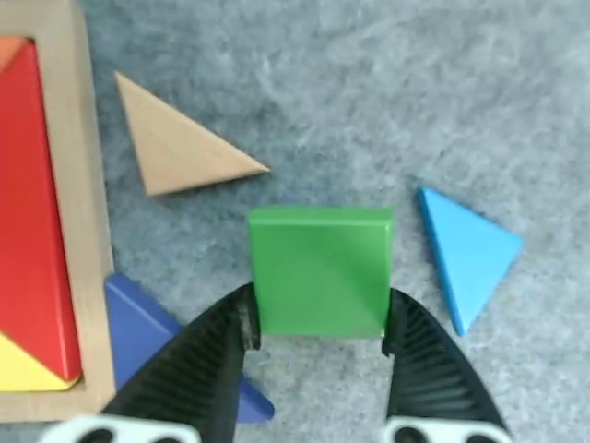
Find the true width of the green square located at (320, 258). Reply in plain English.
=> The span of the green square located at (320, 258) from edge to edge is 34 mm.
